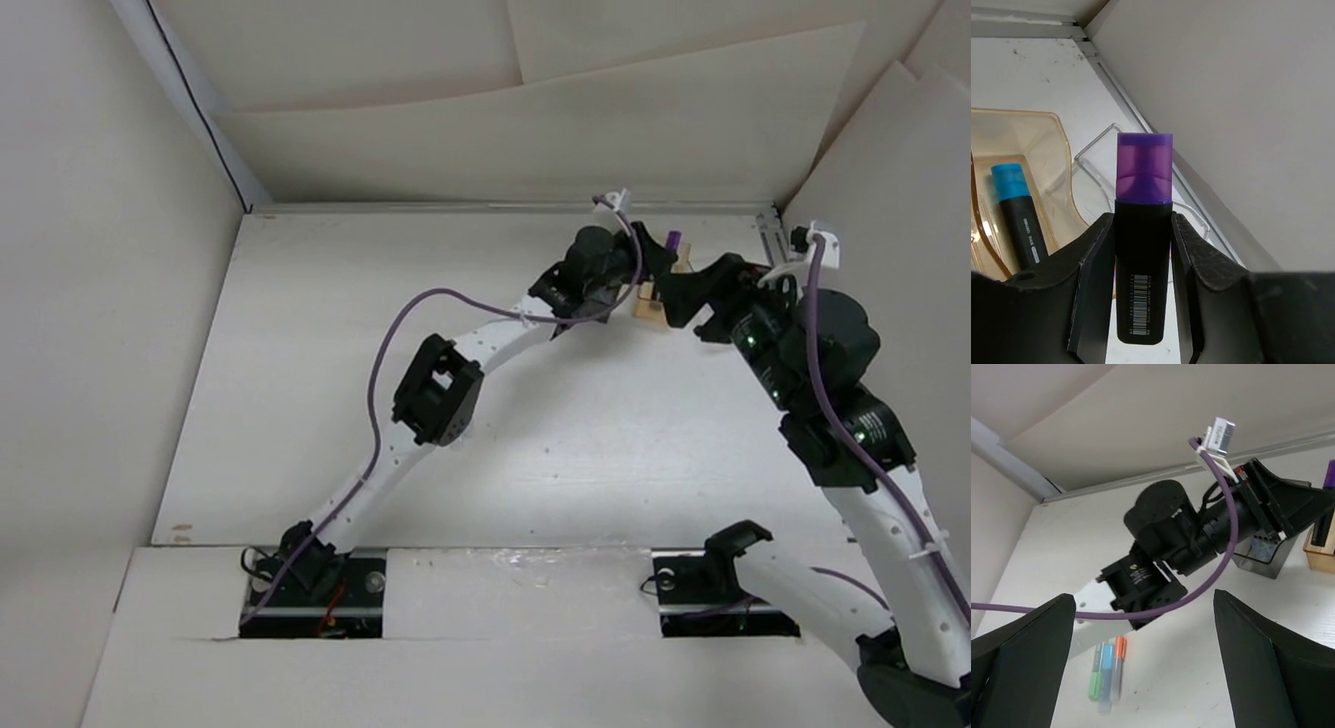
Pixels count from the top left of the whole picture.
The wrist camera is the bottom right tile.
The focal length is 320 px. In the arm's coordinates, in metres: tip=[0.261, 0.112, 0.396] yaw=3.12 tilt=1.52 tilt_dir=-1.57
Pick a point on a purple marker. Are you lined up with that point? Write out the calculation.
Purple marker: pixel (1333, 475)
Going straight down, the gripper lands at: (1283, 721)
Offset right in the image ≈ 0.138 m
Offset up in the image ≈ 0.212 m
Image right, in the arm's axes = (cos(yaw), sin(yaw)) = (cos(3.12), sin(3.12)) = (-1.000, 0.022)
Image up, in the arm's axes = (-sin(yaw), cos(yaw)) = (-0.022, -1.000)
Move = offset right × image right + offset up × image up = 0.138 × (-1.000, 0.022) + 0.212 × (-0.022, -1.000) = (-0.143, -0.209) m
New position = tip + move = (0.261, 0.112) + (-0.143, -0.209) = (0.118, -0.097) m
Distance to move = √((-0.143)² + (-0.209)²) = 0.253 m
Lined up (within 0.02 m)? 0.253 ≥ 0.02, so no
